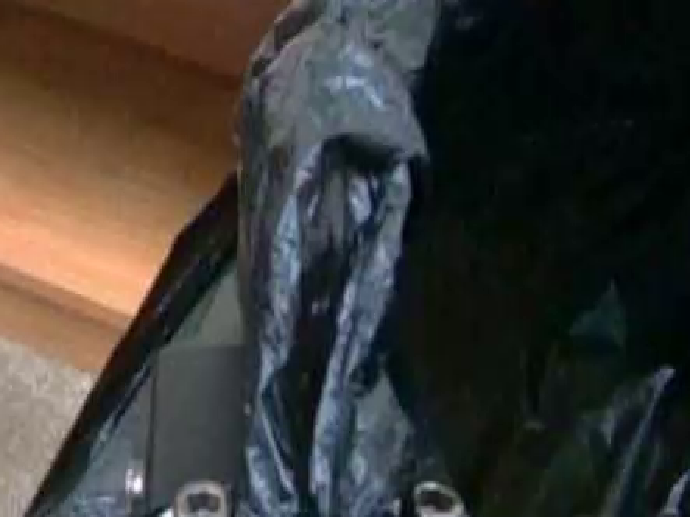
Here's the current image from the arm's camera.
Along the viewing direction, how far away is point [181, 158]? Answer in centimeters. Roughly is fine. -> ~66 cm
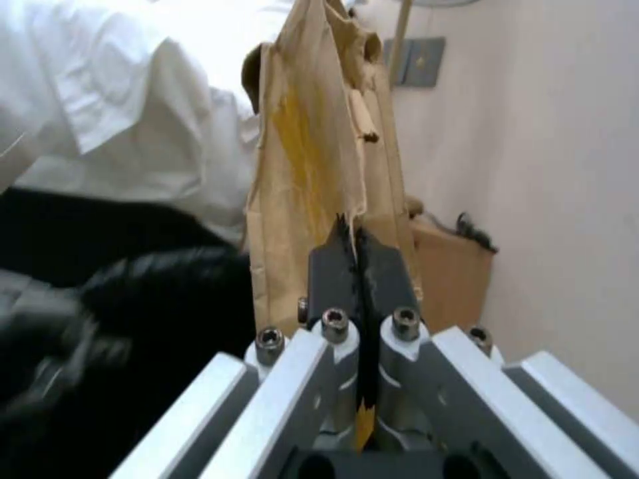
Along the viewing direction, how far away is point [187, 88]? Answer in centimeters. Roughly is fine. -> ~51 cm
